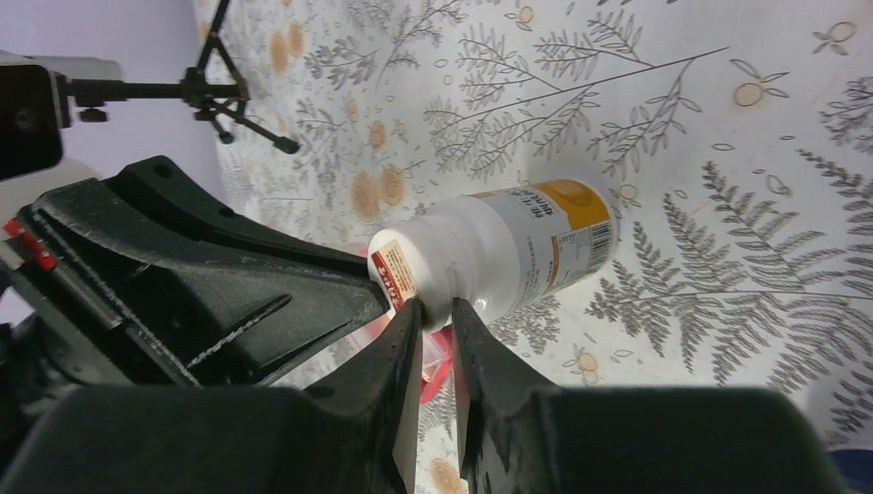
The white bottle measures 45 millimeters across.
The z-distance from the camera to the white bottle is 156 millimeters.
